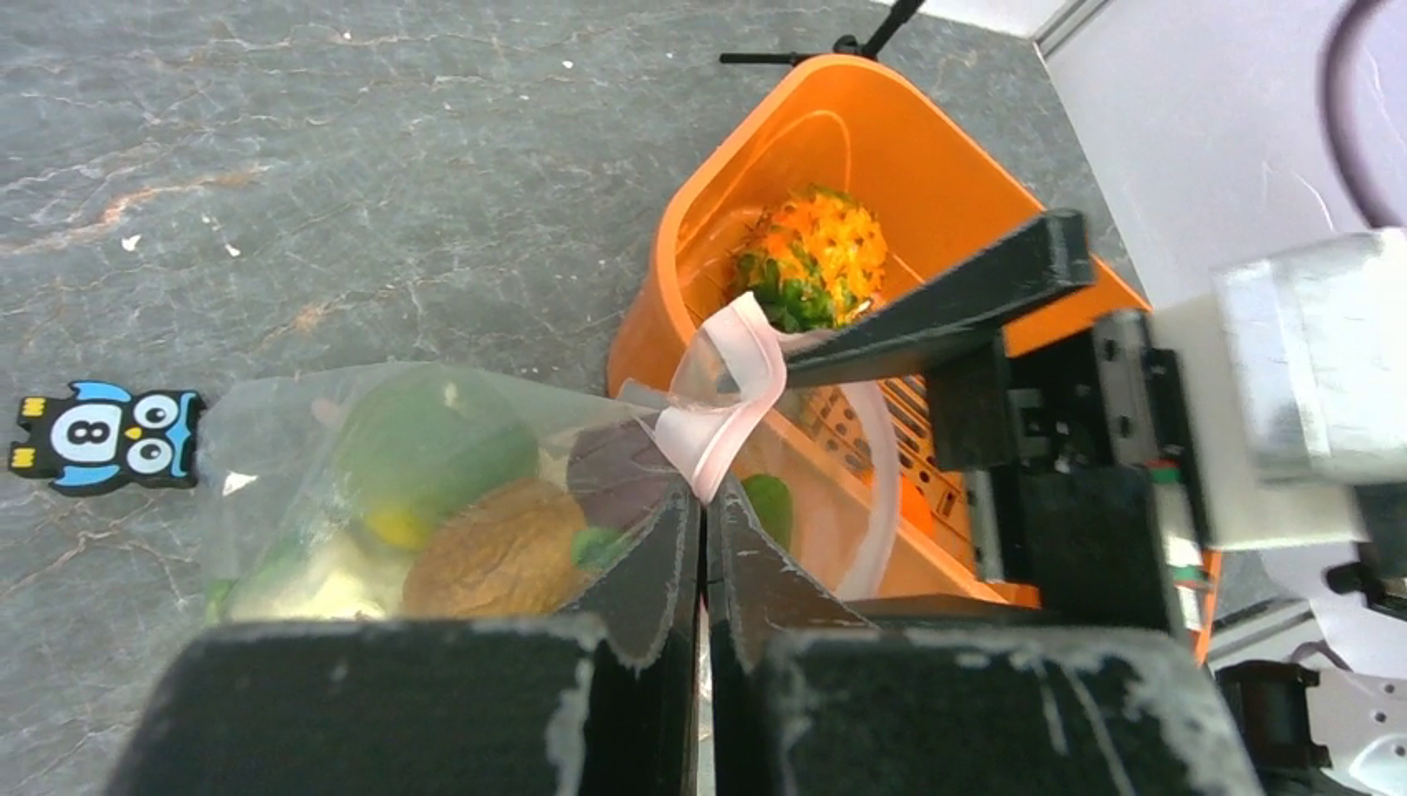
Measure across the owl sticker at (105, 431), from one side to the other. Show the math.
Real size ~ 5.3 cm
Edges: (99, 493), (111, 384)
Size in the image = sqrt((111 - 99)**2 + (493 - 384)**2) = 110 px
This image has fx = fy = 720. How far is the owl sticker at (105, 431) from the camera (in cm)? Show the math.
Distance from the camera = focal length * real size / size in the image = 720 * 5.3 / 110 = 34.7 cm
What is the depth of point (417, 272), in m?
0.453
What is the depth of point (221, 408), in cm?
37.7
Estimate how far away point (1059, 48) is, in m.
0.917
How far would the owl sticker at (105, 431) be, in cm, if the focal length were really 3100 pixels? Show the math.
Distance from the camera = focal length * real size / size in the image = 3100 * 5.3 / 110 = 149.4 cm
